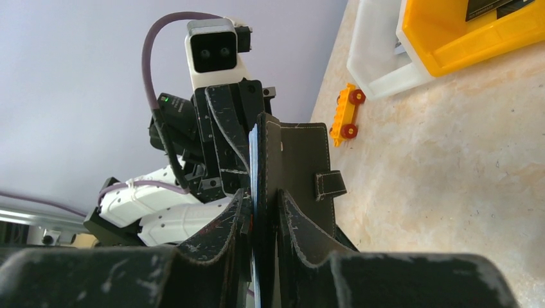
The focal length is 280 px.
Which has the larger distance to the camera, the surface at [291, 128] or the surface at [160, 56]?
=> The surface at [160, 56]
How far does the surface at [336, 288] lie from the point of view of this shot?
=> 3.4 cm
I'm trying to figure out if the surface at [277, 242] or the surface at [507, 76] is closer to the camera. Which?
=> The surface at [277, 242]
